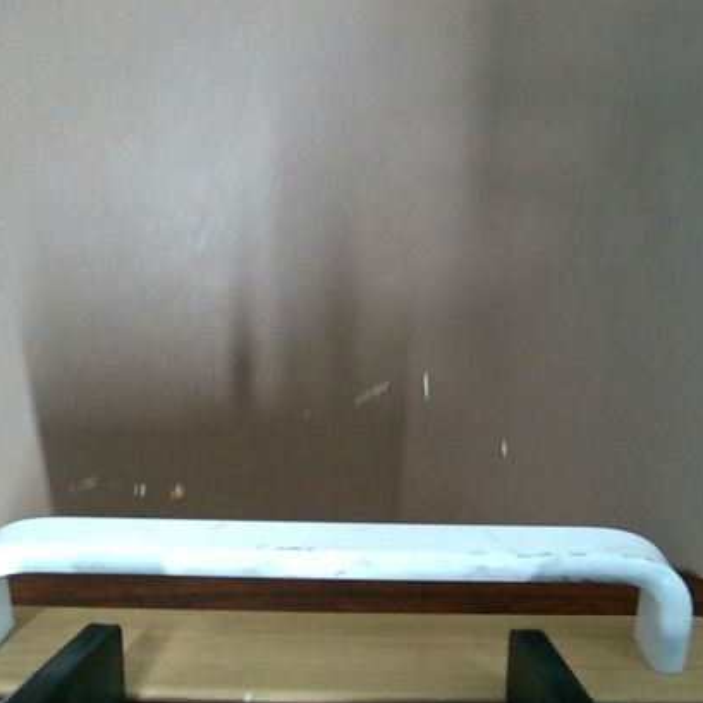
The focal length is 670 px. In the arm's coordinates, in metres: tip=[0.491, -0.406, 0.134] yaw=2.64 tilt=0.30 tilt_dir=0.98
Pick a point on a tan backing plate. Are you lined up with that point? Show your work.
Tan backing plate: pixel (318, 654)
Spot straight below the gripper: (341, 408)
Error right in the picture ≈ 0.000 m
Error up in the picture ≈ -0.013 m
Picture right, in the arm's axes = (cos(yaw), sin(yaw)) = (cos(2.64), sin(2.64)) = (-0.877, 0.481)
Picture up, in the arm's axes = (-sin(yaw), cos(yaw)) = (-0.481, -0.877)
Move = error right × picture right + error up × picture up = 0.000 × (-0.877, 0.481) + (-0.013) × (-0.481, -0.877) = (0.006, 0.011) m
New position = tip + move = (0.491, -0.406) + (0.006, 0.011) = (0.497, -0.395) m
Distance to move = √(0.006² + 0.011²) = 0.013 m
Lined up (within 0.02 m)? 0.013 < 0.02, so yes
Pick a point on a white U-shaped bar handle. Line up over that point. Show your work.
White U-shaped bar handle: pixel (318, 552)
Spot straight below the gripper: (341, 408)
Error right in the picture ≈ 0.002 m
Error up in the picture ≈ 0.024 m (measured parallel to the ground, though from here the point appears below the landing spot)
Picture right, in the arm's axes = (cos(yaw), sin(yaw)) = (cos(2.64), sin(2.64)) = (-0.877, 0.481)
Picture up, in the arm's axes = (-sin(yaw), cos(yaw)) = (-0.481, -0.877)
Move = error right × picture right + error up × picture up = 0.002 × (-0.877, 0.481) + 0.024 × (-0.481, -0.877) = (-0.013, -0.020) m
New position = tip + move = (0.491, -0.406) + (-0.013, -0.020) = (0.478, -0.426) m
Distance to move = √((-0.013)² + (-0.020)²) = 0.024 m
Lined up already (within 0.02 m)? 0.024 ≥ 0.02, so no
